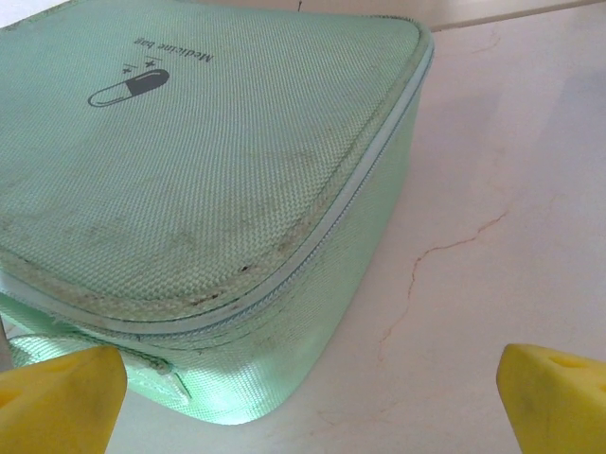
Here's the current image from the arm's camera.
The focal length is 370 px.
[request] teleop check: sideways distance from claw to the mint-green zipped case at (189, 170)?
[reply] 3.8 centimetres to the left
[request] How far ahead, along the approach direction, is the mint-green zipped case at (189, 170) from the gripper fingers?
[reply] 4.5 centimetres
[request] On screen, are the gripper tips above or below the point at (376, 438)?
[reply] above
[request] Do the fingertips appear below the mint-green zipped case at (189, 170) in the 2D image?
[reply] yes
